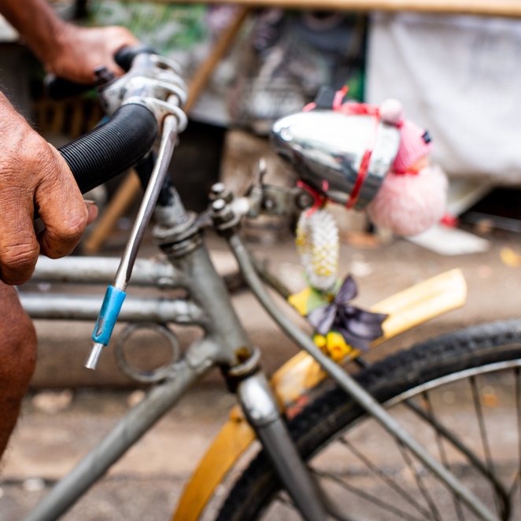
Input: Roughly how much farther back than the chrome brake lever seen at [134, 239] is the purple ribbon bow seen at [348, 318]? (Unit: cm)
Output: about 17 centimeters
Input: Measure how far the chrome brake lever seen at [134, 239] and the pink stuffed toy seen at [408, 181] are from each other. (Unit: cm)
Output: about 25 centimeters
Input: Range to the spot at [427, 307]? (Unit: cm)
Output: about 83 centimeters
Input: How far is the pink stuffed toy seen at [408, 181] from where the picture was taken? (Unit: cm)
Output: about 79 centimeters
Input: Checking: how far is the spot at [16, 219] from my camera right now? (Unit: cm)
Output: about 61 centimeters
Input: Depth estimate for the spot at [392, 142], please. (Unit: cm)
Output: about 76 centimeters
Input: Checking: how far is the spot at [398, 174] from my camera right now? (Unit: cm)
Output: about 79 centimeters
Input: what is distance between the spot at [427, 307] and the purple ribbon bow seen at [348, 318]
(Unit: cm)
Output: about 7 centimeters
